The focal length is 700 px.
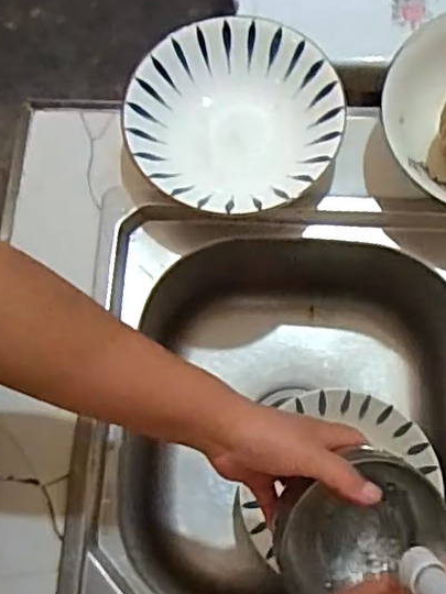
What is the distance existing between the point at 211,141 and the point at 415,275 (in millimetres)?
268

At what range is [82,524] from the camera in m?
0.603

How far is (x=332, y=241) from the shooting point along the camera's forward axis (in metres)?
0.687

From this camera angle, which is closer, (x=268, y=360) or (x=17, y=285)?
(x=17, y=285)

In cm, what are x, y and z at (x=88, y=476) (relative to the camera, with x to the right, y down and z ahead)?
(-11.8, 15.8, 61.7)

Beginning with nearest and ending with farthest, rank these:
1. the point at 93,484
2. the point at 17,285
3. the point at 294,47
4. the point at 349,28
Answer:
the point at 17,285 → the point at 93,484 → the point at 294,47 → the point at 349,28

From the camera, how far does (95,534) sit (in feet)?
1.983

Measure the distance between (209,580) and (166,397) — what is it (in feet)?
1.131

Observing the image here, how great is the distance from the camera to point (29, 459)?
621 millimetres

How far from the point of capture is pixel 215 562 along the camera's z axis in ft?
2.367

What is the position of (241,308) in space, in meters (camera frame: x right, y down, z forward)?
(0.022, 0.013, 0.811)

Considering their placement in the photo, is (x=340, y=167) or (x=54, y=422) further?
(x=340, y=167)

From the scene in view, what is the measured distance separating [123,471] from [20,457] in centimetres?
9.2

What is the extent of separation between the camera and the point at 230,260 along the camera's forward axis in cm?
75.9

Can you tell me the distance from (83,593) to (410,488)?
0.925 ft

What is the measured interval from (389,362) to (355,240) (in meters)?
0.186

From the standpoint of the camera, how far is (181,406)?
0.459 metres

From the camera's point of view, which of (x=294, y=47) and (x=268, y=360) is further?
(x=268, y=360)

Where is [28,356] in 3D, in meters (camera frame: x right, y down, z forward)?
(-0.116, 0.036, 0.420)

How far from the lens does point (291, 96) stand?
0.685 m

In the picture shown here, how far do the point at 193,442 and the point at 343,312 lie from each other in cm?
36.4

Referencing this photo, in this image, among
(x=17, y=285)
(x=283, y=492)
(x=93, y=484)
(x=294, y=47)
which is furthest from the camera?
(x=294, y=47)

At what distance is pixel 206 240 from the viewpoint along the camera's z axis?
69.0cm
